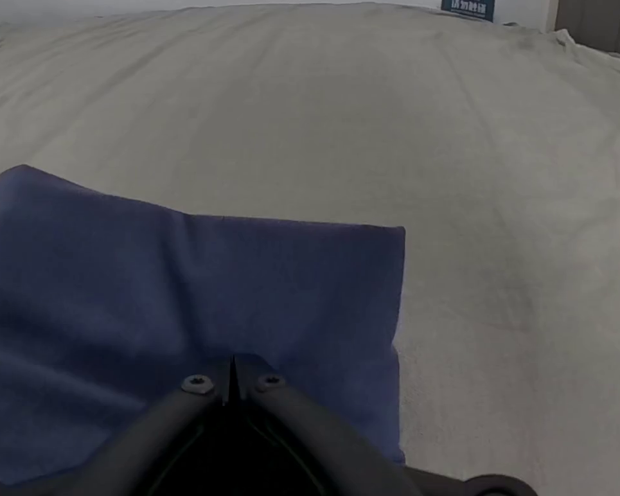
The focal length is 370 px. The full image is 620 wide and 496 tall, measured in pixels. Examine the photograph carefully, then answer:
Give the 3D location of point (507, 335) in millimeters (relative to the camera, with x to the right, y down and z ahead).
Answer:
(93, 42, 155)

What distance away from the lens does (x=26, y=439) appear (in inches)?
3.66

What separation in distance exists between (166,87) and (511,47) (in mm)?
604

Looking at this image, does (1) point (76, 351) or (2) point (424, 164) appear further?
(2) point (424, 164)

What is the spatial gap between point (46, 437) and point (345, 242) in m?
0.138

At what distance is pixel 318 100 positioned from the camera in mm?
309

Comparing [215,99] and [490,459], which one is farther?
[215,99]

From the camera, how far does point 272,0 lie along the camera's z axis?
910mm

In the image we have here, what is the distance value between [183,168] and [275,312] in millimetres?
135

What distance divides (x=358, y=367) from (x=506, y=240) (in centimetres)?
12.6

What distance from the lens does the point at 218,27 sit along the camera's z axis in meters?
0.539

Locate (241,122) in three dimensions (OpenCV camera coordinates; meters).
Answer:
(-0.053, -0.099, 0.272)

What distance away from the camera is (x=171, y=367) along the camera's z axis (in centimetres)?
12.4

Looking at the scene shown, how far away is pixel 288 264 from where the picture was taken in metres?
0.144

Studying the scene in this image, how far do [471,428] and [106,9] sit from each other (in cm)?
135.7

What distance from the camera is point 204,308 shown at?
0.134 metres

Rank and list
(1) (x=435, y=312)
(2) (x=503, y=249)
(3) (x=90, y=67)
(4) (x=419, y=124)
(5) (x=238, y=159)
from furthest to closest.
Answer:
(3) (x=90, y=67)
(4) (x=419, y=124)
(5) (x=238, y=159)
(2) (x=503, y=249)
(1) (x=435, y=312)

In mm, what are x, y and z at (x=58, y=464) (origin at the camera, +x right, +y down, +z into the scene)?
(-81, 80, 92)

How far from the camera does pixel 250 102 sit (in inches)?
11.81

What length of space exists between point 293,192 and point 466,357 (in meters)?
0.130

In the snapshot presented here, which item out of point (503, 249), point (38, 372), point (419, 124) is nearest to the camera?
point (38, 372)

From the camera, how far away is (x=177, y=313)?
5.22 inches

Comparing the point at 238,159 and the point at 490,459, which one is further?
the point at 238,159
